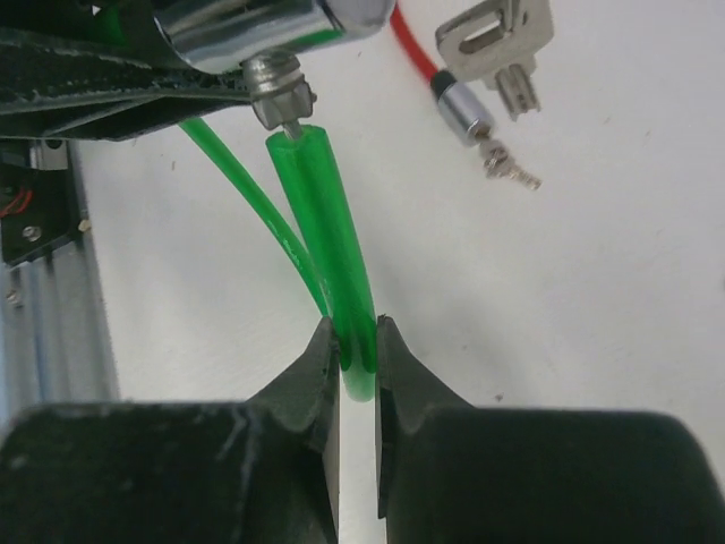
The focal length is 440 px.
### Tell me which of the spot at column 130, row 95 and the spot at column 460, row 179 is more distant from the lens.
spot at column 460, row 179

### What is the direct line distance between the spot at column 180, row 133 and the spot at column 151, row 107, in mm? Number only.
288

### From the camera, how far is the spot at column 151, row 107, in mm? Number only.
135

### How far is the spot at column 406, row 213 from where the picture was taken, in mm? Number only.
316

### Out of the spot at column 170, row 172 and the spot at column 642, row 251, which is closer in?
spot at column 642, row 251

### What's the depth to the spot at column 180, row 133, in mm? Number only.
395

### How far does the spot at column 170, row 172 sit from the spot at column 406, row 213, in mm? Number only.
212

### what is distance between the spot at column 642, row 251 and the spot at column 460, row 179
[mm] Number only.
125

